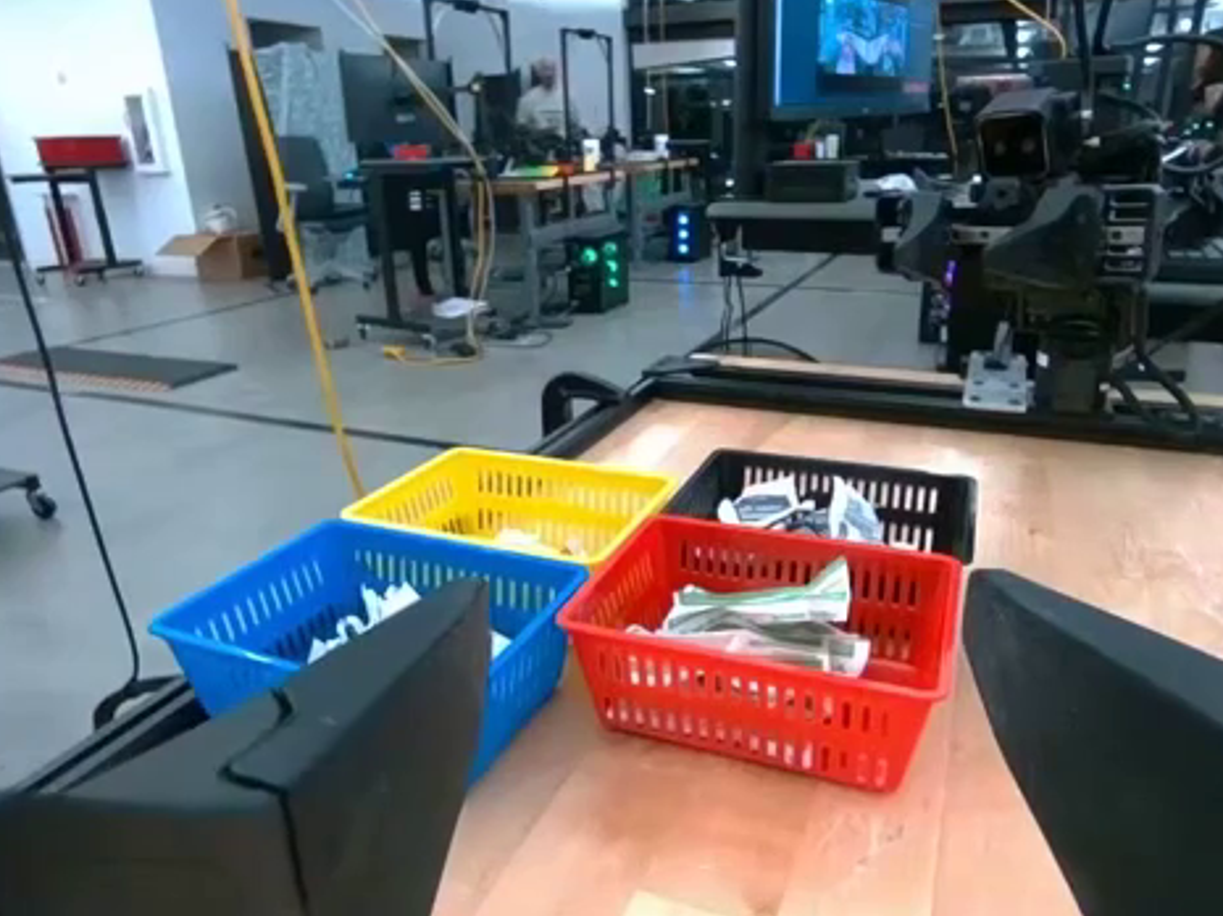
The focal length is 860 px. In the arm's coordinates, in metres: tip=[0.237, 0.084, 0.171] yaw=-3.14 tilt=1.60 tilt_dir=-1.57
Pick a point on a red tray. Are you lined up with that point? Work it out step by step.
Red tray: pixel (756, 617)
Going straight down, the gripper lands: below the picture
Error right in the picture: about 0.034 m
Error up in the picture: about 0.225 m
Picture right, in the arm's axes = (cos(yaw), sin(yaw)) = (cos(-3.14), sin(-3.14)) = (-1.000, -0.002)
Picture up, in the arm's axes = (-sin(yaw), cos(yaw)) = (0.002, -1.000)
Move = error right * picture right + error up * picture up = 0.034 * (-1.000, -0.002) + 0.225 * (0.002, -1.000) = (-0.034, -0.225) m
Goal = tip + move = (0.237, 0.084) + (-0.034, -0.225) = (0.203, -0.141) m
Length of the move = sqrt((-0.034)^2 + (-0.225)^2) = 0.228 m
Lined up (within 0.02 m)? 0.228 >= 0.02, so no
